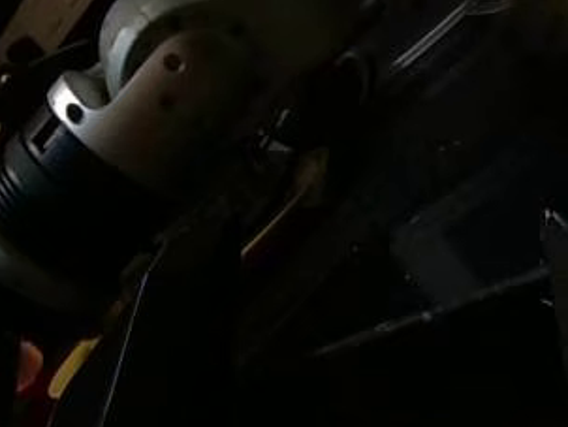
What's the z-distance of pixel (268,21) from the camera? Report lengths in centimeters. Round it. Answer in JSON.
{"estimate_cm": 23}

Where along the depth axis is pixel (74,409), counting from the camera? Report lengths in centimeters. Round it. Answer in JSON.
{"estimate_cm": 8}

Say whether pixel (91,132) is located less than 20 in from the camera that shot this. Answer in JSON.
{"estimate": true}

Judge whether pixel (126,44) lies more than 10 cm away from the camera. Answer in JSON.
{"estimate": true}

